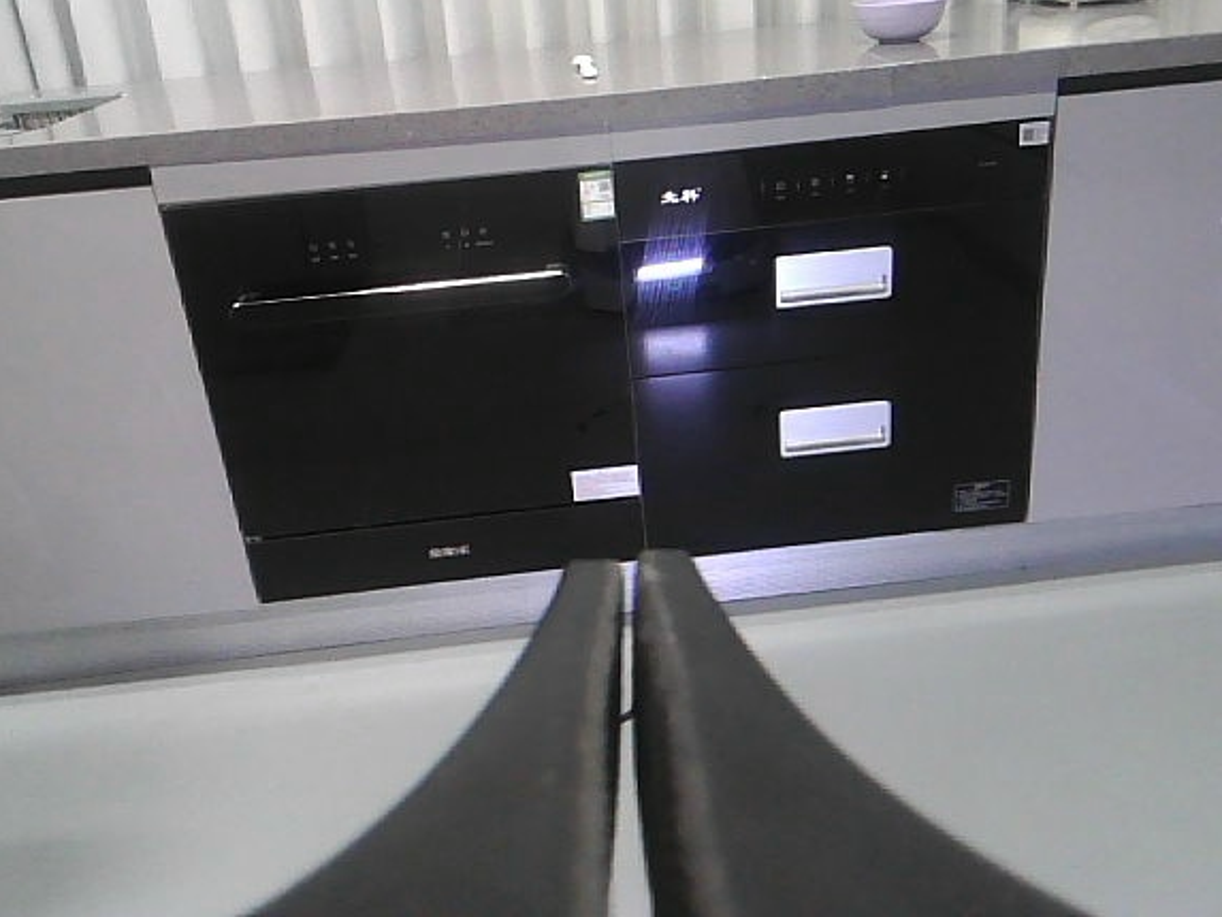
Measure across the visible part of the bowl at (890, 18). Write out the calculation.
Actual span ≈ 11.1 cm
Edge pixels: (858, 18), (939, 18)
Span in pixels = 939 - 858 = 81 px
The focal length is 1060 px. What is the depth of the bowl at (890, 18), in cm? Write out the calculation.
Distance = focal length · actual span / span in pixels = 1060 · 11.1 / 81 = 145.3 cm
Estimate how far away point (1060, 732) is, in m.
1.375
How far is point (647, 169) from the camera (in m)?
1.395
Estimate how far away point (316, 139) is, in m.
1.347
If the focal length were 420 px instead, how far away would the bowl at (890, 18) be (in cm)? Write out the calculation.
Distance = focal length · actual span / span in pixels = 420 · 11.1 / 81 = 57.6 cm
